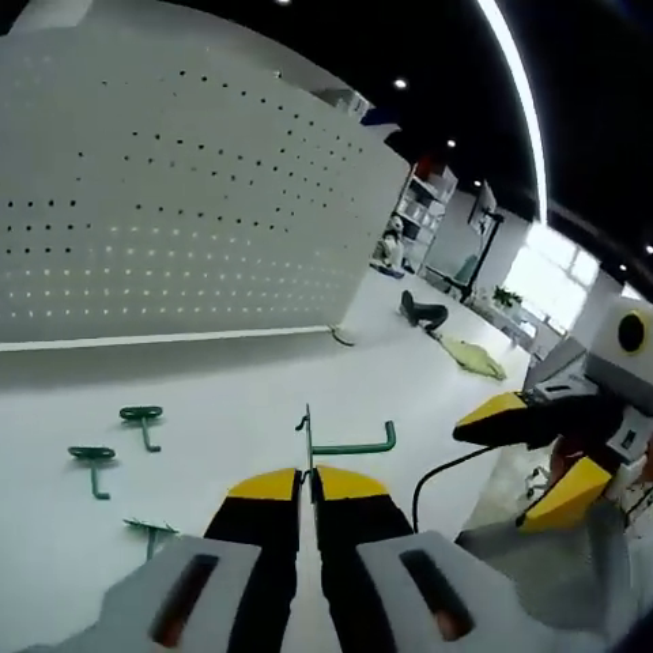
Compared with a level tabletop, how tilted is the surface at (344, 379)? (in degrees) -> 0
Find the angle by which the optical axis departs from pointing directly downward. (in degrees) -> 67
